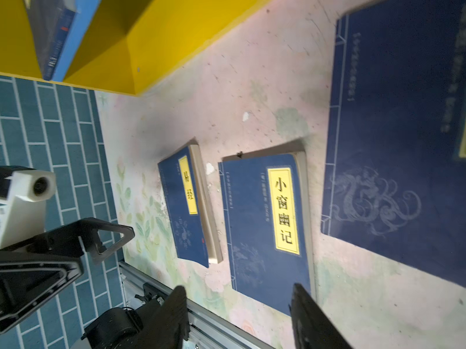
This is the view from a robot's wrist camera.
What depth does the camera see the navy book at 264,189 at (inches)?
It's about 9.2 in away.
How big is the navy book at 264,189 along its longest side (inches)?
Around 7.2 in long.
